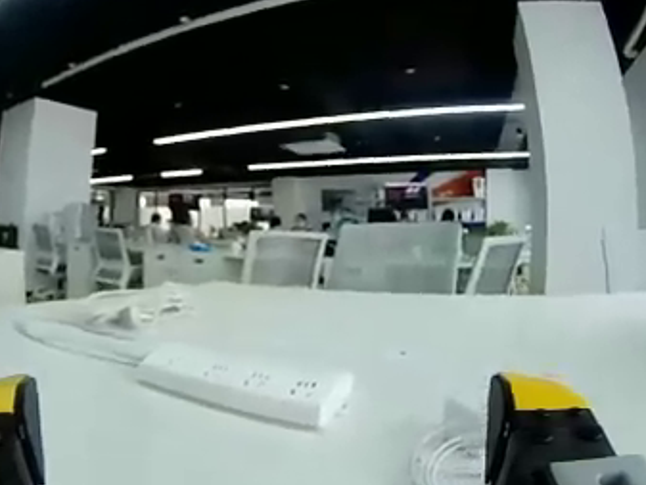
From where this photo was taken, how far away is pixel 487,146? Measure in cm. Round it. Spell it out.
four hundred forty-eight centimetres

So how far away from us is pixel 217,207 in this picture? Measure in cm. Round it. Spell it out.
four hundred sixty-four centimetres

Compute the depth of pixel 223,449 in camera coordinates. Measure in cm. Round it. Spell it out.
twenty-seven centimetres

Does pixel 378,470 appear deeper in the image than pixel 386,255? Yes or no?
no

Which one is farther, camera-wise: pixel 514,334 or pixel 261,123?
pixel 261,123

